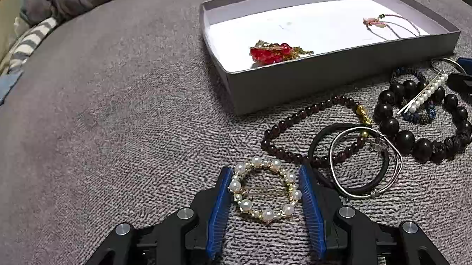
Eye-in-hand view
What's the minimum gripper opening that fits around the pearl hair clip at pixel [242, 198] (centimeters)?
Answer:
3.7 cm
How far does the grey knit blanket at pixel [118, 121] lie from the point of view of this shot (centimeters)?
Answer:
15.9 cm
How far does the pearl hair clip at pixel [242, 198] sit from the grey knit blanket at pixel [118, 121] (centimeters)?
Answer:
13.4 cm
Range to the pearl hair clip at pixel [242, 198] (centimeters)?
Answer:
11.1 cm
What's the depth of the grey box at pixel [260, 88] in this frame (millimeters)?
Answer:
137 mm
